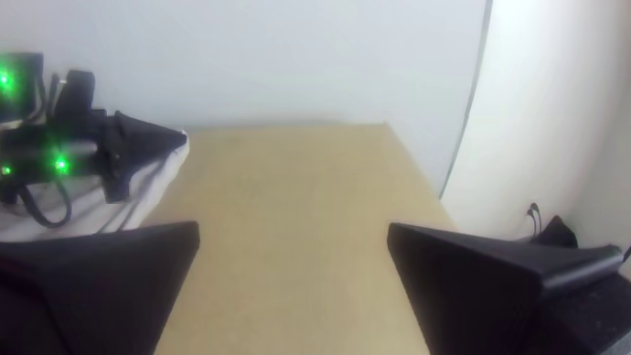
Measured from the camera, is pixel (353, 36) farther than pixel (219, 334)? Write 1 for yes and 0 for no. 1
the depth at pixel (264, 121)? Maybe 732 millimetres.
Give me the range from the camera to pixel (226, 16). Its depth is about 562 millimetres.
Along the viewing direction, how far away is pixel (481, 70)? I'd estimate 719 millimetres.
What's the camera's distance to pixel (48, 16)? 456 millimetres from the camera.
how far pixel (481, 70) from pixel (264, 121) My estimate is 584 millimetres.
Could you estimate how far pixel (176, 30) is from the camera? It's roughly 560 millimetres from the lens.
